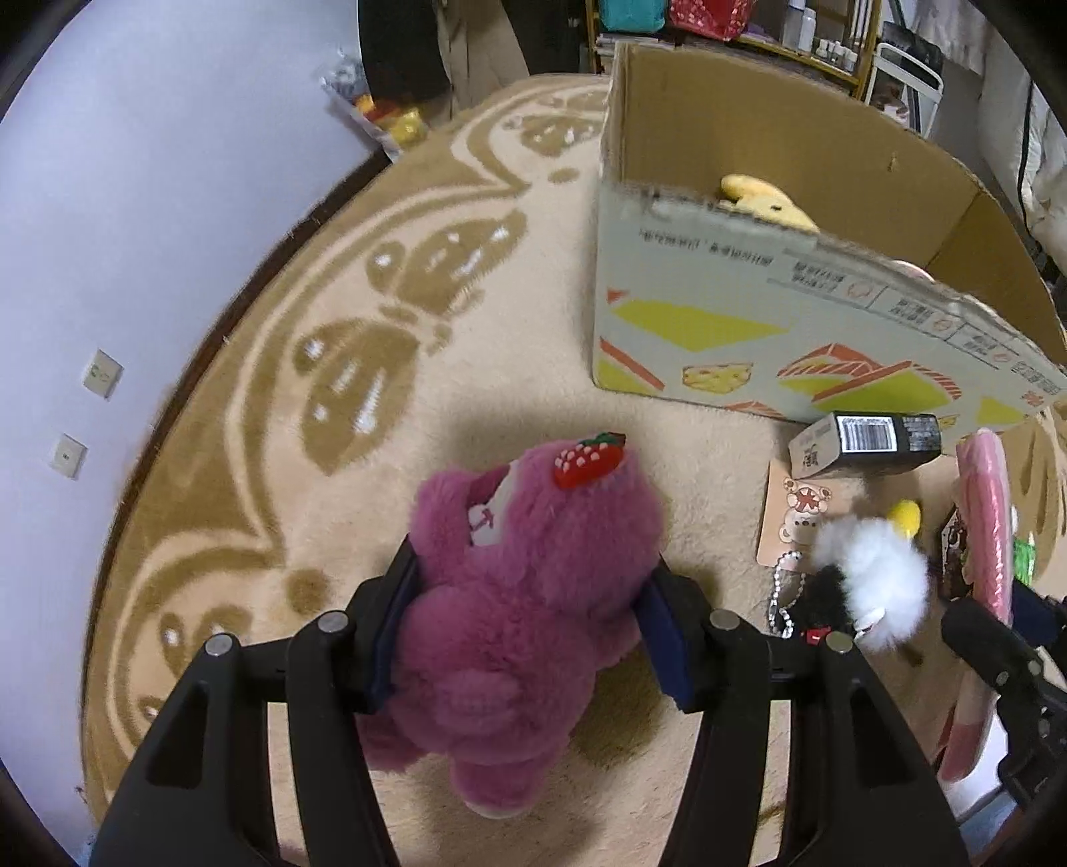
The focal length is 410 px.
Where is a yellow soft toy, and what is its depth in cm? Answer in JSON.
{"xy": [767, 197], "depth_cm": 16.7}
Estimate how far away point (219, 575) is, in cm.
18.1
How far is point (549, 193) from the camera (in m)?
0.254
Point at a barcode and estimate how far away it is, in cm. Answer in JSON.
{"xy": [867, 437], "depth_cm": 11.8}
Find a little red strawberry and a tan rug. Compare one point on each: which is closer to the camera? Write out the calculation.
Little red strawberry: pixel (591, 457), depth ≈ 9.2 cm
Tan rug: pixel (267, 401), depth ≈ 22.2 cm
Compare the depths: 9.2 < 22.2
Closer to the camera: little red strawberry
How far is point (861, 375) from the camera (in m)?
0.117
